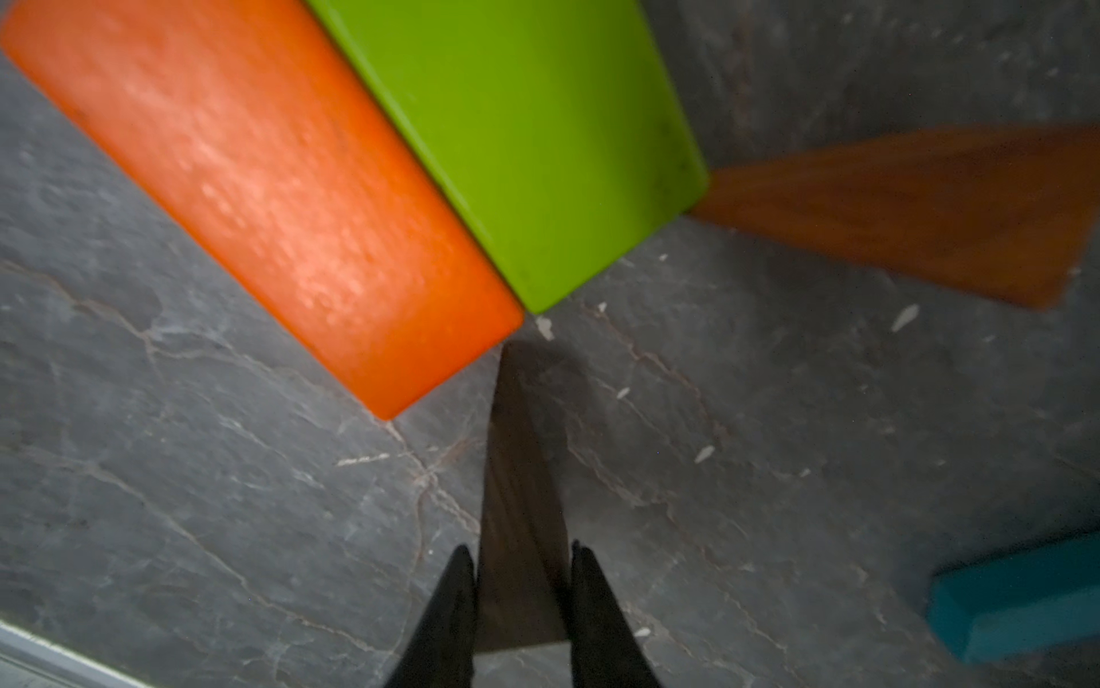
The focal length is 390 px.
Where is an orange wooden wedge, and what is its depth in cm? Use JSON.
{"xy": [212, 92], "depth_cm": 4.4}
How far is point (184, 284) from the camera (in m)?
0.079
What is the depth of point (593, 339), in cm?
9.0
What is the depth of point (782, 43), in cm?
6.8
